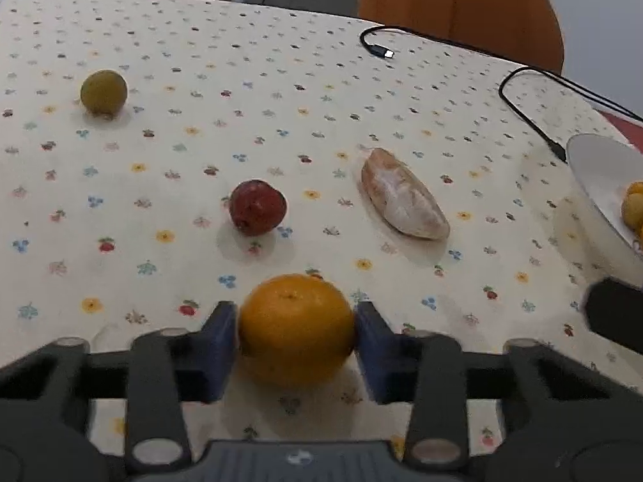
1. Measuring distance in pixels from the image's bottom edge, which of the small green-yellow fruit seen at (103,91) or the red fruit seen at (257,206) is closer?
the red fruit
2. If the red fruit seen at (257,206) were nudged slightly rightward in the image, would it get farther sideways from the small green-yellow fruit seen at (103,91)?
yes
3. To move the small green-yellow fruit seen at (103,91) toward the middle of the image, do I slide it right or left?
right
